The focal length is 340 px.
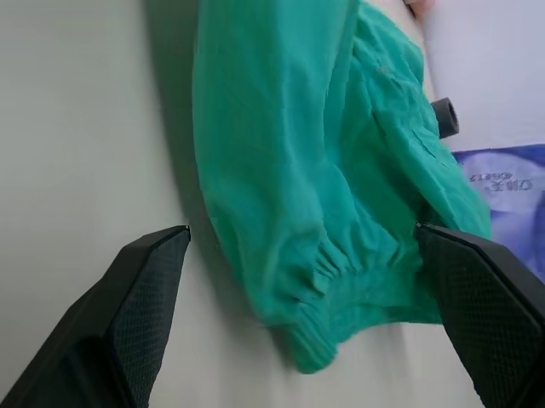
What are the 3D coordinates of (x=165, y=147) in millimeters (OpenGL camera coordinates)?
(-40, 22, -132)

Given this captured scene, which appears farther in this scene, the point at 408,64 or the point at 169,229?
the point at 408,64

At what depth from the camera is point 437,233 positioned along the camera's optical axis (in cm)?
9.2

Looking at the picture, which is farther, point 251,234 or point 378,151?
point 378,151

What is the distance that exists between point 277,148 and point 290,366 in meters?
0.110

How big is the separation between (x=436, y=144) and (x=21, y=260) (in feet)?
0.779

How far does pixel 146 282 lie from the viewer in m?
0.071

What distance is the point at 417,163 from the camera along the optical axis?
205 mm

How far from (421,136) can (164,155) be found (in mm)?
170

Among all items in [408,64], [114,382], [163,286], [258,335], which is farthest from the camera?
[408,64]

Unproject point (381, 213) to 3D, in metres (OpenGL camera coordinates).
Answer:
(0.076, -0.006, -0.225)

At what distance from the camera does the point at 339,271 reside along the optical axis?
18.2 cm

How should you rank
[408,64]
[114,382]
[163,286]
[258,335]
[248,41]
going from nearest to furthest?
1. [114,382]
2. [163,286]
3. [248,41]
4. [258,335]
5. [408,64]

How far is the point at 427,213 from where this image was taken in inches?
8.62

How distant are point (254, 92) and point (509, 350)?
0.331 feet

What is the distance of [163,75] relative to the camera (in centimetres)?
13.9

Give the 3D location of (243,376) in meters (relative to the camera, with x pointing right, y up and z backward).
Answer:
(-0.010, -0.072, -0.141)

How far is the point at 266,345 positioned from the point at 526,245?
1.260 feet

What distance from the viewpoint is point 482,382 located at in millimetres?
71

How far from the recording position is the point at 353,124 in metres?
0.218

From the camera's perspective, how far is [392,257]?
0.216 meters

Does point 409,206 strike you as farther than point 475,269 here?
Yes

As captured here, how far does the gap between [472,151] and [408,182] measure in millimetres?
290
